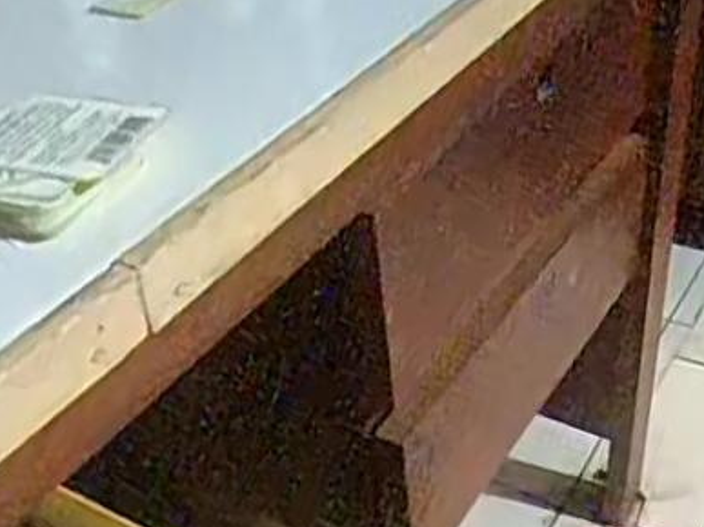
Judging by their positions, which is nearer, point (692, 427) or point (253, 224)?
point (253, 224)

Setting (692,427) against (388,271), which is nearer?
(388,271)

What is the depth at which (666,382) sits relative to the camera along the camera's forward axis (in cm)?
133.3

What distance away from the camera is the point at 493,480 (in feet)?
3.941

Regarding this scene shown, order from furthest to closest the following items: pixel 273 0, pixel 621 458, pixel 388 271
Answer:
pixel 621 458, pixel 388 271, pixel 273 0

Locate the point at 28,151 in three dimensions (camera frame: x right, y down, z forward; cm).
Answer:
(-11.6, -4.0, 38.2)

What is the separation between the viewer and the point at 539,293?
40.83 inches

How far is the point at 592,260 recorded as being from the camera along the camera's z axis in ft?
3.289

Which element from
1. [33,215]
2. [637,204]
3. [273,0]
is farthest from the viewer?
[637,204]

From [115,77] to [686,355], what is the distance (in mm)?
972

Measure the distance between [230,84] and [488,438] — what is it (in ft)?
2.010

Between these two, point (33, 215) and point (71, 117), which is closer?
point (33, 215)

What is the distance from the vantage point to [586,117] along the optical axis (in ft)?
2.723

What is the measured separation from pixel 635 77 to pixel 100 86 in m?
0.408

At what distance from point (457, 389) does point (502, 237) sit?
265 millimetres

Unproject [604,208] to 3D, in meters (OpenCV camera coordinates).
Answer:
(0.232, -0.051, 0.945)

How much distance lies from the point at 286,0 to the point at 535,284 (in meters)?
0.474

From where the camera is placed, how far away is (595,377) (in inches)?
43.30

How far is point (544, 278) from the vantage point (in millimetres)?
1022

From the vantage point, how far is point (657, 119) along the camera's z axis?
86.8 cm

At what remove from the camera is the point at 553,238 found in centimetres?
96.6

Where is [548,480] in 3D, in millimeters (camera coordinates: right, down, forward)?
(230, 254, 1196)

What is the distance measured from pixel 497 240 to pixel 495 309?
0.405 ft
